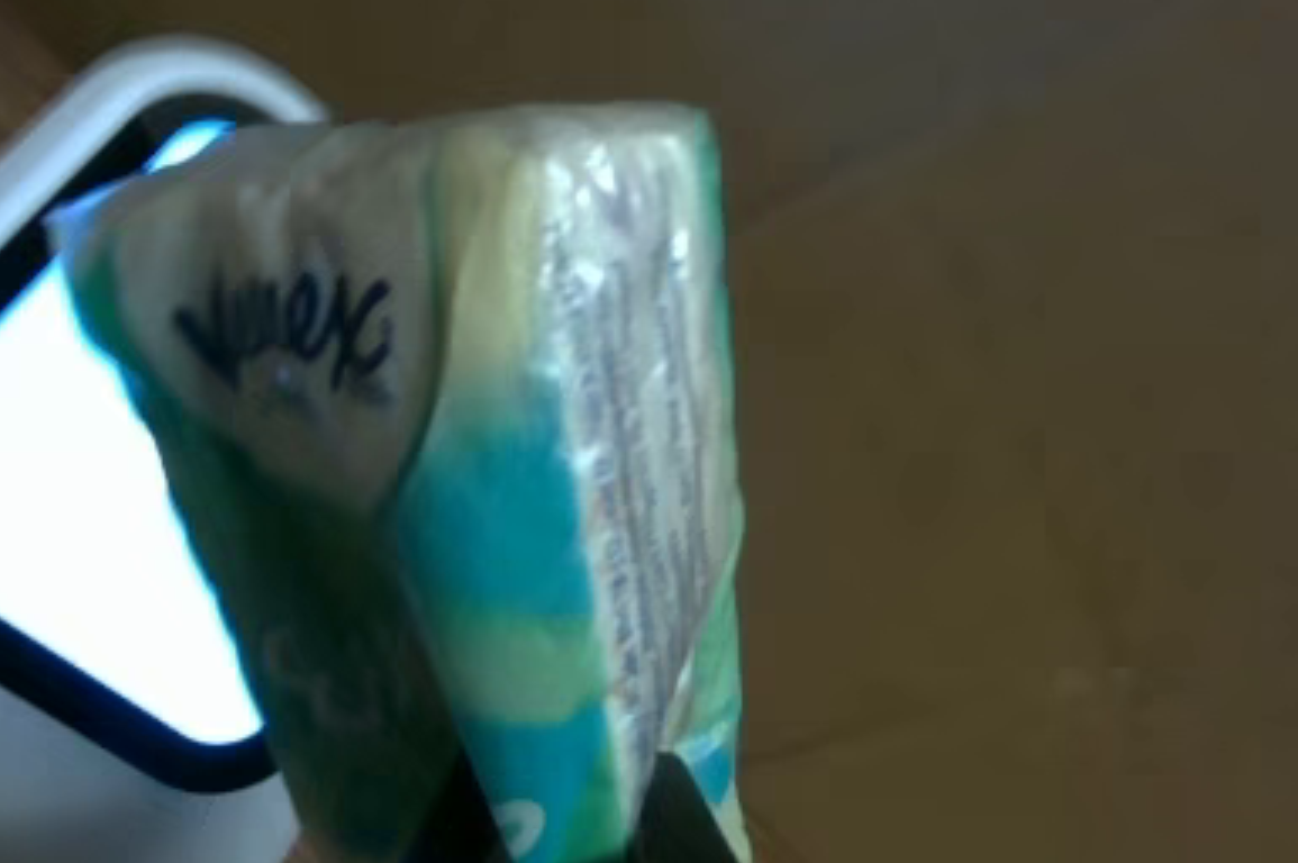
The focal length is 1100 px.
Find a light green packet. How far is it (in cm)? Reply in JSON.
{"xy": [399, 308], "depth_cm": 6.9}
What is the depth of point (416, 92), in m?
0.244
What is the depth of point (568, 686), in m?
0.072
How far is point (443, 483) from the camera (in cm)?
6.8
